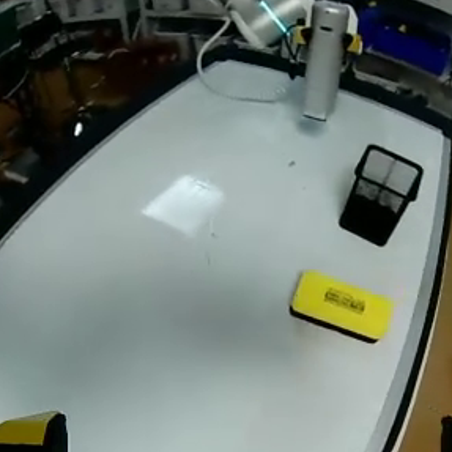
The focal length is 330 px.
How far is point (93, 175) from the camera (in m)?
0.478
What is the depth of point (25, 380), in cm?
30.8
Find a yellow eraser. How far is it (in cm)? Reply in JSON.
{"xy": [325, 301], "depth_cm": 35.4}
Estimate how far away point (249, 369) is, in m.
0.335
